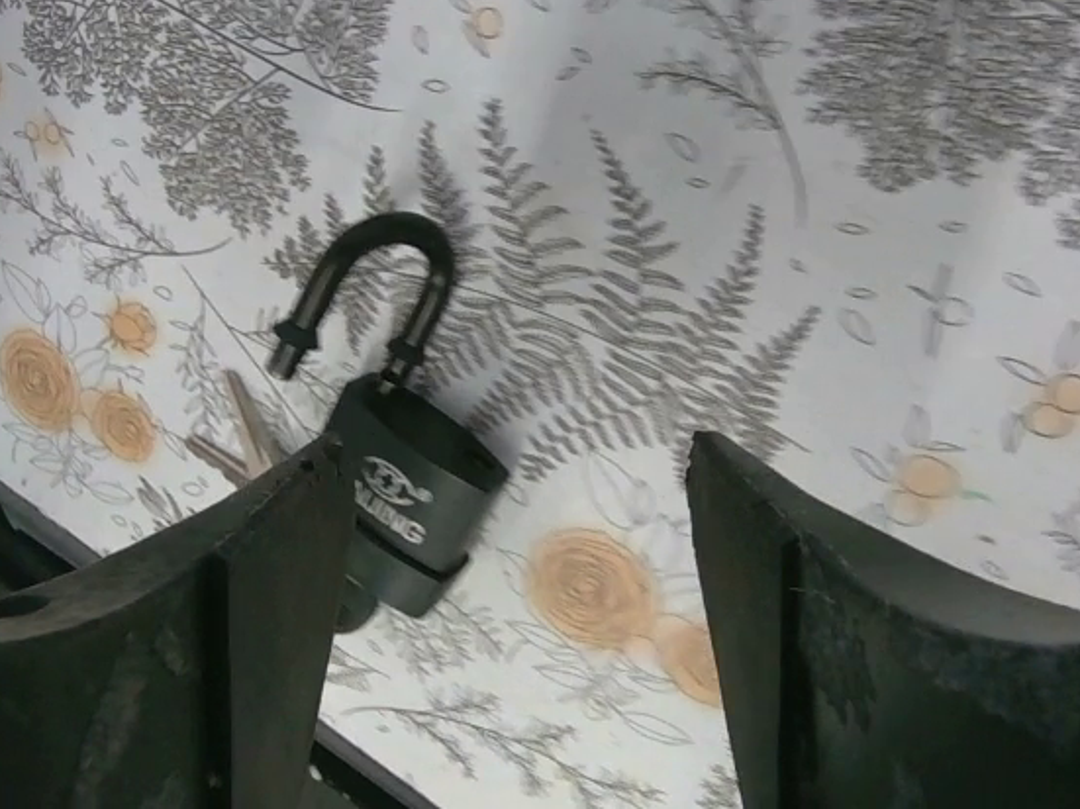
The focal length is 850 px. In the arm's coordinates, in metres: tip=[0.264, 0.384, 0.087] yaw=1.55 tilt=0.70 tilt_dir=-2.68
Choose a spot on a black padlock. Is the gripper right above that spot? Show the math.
Black padlock: pixel (426, 475)
Spot straight below the gripper: (635, 340)
Error right in the picture: about -0.050 m
Error up in the picture: about -0.035 m
Picture right, in the arm's axes = (cos(yaw), sin(yaw)) = (cos(1.55), sin(1.55)) = (0.021, 1.000)
Picture up, in the arm's axes = (-sin(yaw), cos(yaw)) = (-1.000, 0.021)
Move = error right * picture right + error up * picture up = -0.050 * (0.021, 1.000) + (-0.035) * (-1.000, 0.021) = (0.034, -0.051) m
New position = tip + move = (0.264, 0.384) + (0.034, -0.051) = (0.298, 0.333) m
Distance to move = sqrt(0.034^2 + (-0.051)^2) = 0.061 m
Lined up (within 0.02 m)? 0.061 >= 0.02, so no
